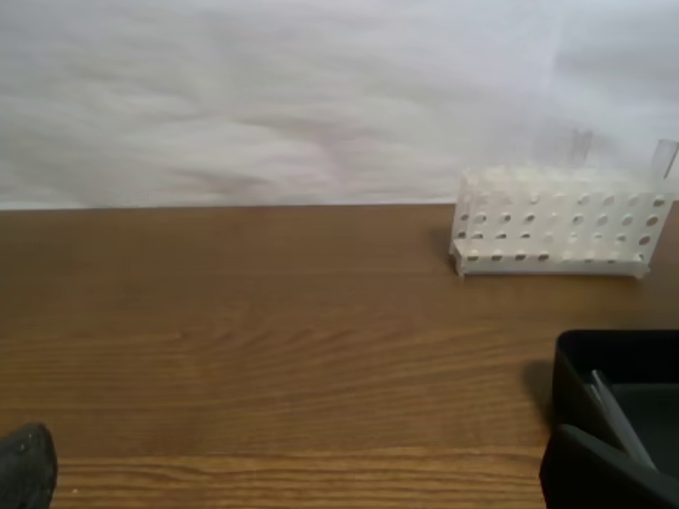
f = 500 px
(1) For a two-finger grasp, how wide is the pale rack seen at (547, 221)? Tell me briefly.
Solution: Somewhere near 3.8 inches.
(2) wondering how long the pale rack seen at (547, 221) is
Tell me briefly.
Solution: Roughly 7.2 inches.
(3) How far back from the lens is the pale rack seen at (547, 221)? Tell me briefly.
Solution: Looks like 17.7 inches.
